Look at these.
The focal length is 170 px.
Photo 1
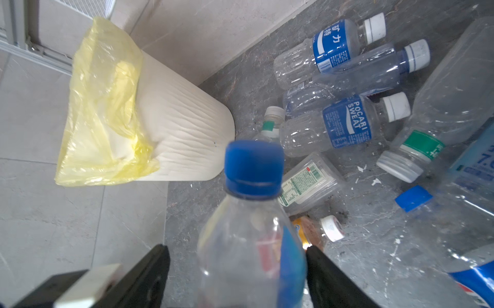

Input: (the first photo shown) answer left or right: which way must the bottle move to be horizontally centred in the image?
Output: Left
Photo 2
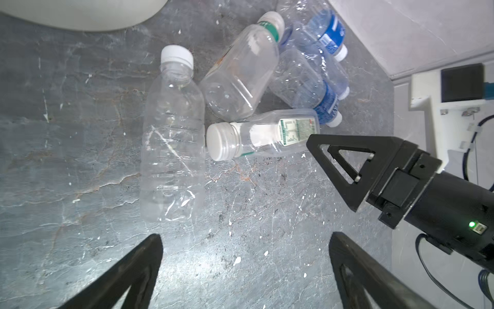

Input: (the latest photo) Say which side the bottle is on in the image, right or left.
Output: Left
